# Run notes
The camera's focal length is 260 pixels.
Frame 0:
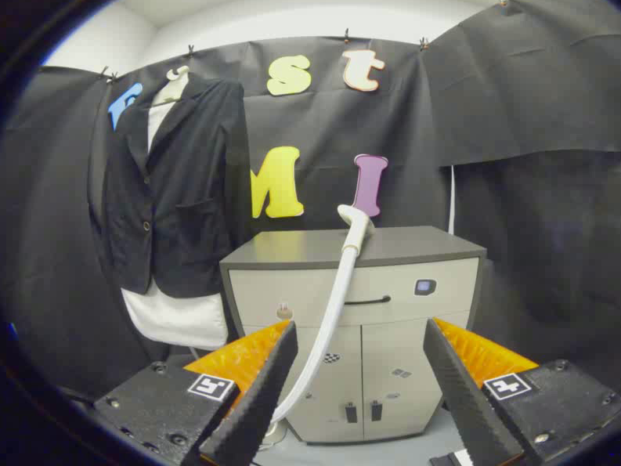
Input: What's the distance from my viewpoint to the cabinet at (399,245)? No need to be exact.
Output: 529mm
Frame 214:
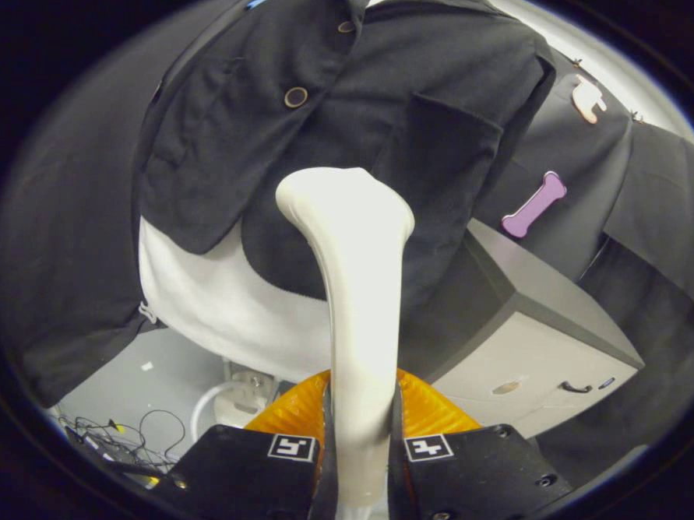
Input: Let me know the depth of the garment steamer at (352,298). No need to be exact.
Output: 118mm
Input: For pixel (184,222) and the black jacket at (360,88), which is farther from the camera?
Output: Pixel (184,222)
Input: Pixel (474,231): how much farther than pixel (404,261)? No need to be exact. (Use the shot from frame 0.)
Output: 450mm
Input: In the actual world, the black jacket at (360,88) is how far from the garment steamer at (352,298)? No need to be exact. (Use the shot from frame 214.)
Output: 196mm
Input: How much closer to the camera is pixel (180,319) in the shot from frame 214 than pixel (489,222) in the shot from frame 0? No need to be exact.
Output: 498mm
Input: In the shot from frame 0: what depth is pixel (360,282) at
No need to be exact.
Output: 455mm
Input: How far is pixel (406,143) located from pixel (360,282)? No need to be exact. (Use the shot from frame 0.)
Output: 825mm
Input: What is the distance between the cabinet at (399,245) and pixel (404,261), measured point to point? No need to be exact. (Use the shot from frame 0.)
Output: 96mm
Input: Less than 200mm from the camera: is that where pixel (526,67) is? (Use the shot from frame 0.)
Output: No
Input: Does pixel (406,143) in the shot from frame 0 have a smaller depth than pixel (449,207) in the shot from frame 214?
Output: No
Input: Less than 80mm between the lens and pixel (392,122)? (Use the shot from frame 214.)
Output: No
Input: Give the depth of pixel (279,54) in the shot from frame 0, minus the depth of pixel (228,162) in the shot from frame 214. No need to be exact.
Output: 708mm
